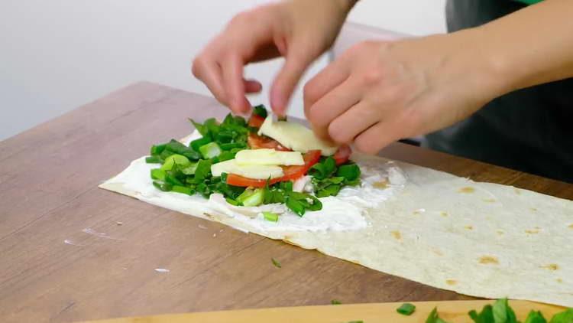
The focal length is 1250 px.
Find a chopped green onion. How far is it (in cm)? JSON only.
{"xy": [181, 150], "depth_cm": 75.3}
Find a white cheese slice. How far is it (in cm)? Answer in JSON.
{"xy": [295, 136], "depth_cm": 74.5}
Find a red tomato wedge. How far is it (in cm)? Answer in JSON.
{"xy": [286, 170], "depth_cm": 72.6}
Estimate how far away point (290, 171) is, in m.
0.724
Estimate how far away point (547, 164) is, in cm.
80.1
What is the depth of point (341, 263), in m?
0.651
